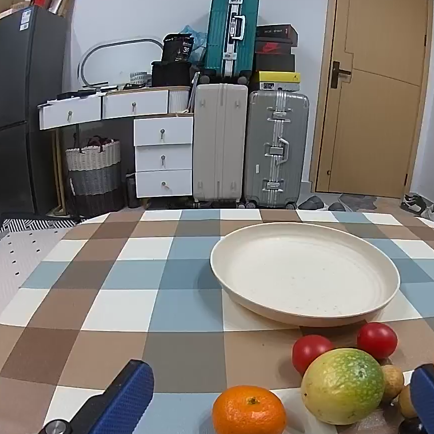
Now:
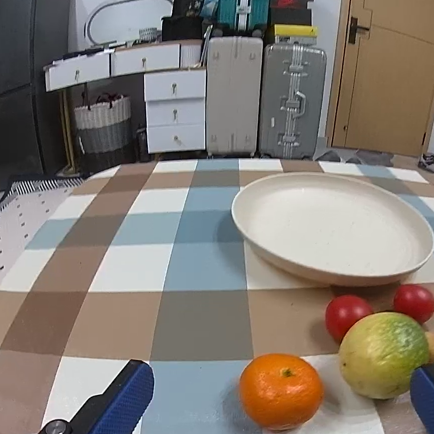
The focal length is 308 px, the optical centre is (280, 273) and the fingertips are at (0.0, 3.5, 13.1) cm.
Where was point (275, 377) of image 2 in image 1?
[241, 404]
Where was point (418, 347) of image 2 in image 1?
[371, 378]
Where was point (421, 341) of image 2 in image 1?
[373, 372]
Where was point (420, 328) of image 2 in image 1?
[374, 361]
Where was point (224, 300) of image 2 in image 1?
[203, 341]
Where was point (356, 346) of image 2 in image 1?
[314, 378]
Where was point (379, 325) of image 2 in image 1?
[334, 359]
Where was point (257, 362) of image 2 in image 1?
[227, 392]
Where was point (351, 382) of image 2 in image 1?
[312, 410]
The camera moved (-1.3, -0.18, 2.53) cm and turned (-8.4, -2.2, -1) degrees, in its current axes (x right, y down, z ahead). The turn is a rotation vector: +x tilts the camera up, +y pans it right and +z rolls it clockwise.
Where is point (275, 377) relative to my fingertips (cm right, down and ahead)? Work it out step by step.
Same point in image 1: (241, 404)
Lens distortion: too large to triangulate
Depth ≈ 13.8 cm
Right of the camera ≈ -0.2 cm
Down from the camera ≈ 4.9 cm
Offset = (right, down, depth) − fingertips = (-0.2, 4.9, 13.8) − (0.0, 3.5, 13.1) = (-0.2, 1.4, 0.7) cm
Between the fingers? maybe
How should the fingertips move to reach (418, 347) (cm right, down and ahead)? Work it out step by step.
Same point in image 1: (371, 378)
Lens distortion: too large to triangulate
Depth ≈ 14.2 cm
Right of the camera ≈ 7.0 cm
Down from the camera ≈ 3.8 cm
Offset = (right, down, depth) − fingertips = (7.0, 3.8, 14.2) − (0.0, 3.5, 13.1) = (7.0, 0.3, 1.1) cm
Between the fingers? no
